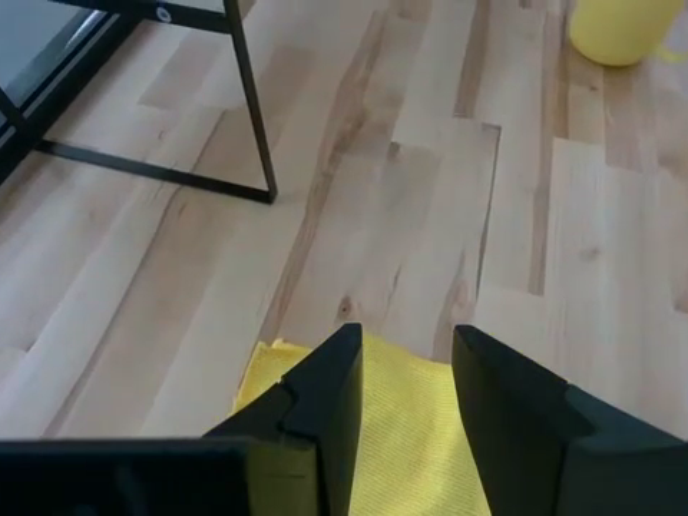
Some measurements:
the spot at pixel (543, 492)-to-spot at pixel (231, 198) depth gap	29.3cm
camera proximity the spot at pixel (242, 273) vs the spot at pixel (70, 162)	the spot at pixel (242, 273)
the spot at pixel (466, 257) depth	32.7cm
